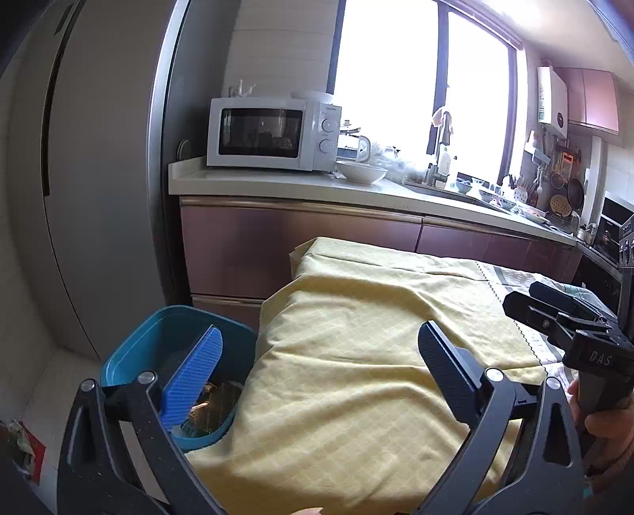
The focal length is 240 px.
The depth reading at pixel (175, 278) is 66.1 cm.
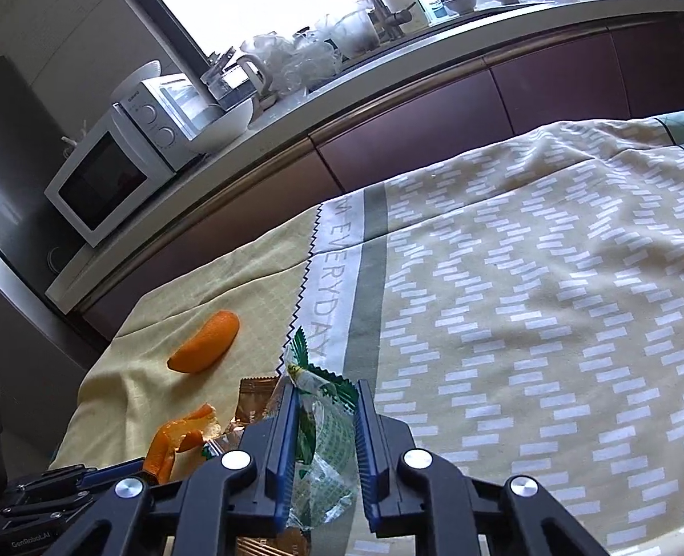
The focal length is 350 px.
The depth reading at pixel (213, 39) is 92.8 cm.
